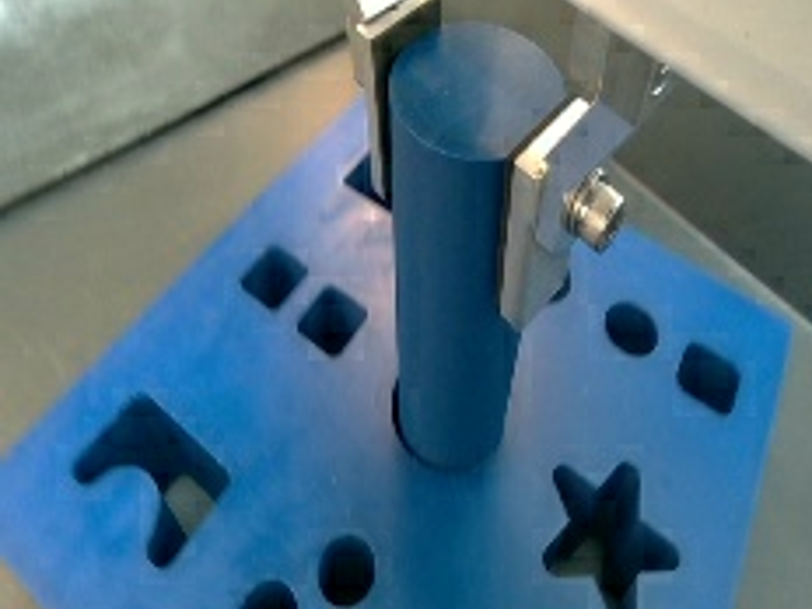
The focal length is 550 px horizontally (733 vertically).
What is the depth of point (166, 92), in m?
0.35
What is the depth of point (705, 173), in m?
0.32
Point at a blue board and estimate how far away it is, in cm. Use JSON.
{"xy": [663, 400], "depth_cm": 21.2}
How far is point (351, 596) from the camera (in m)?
0.20
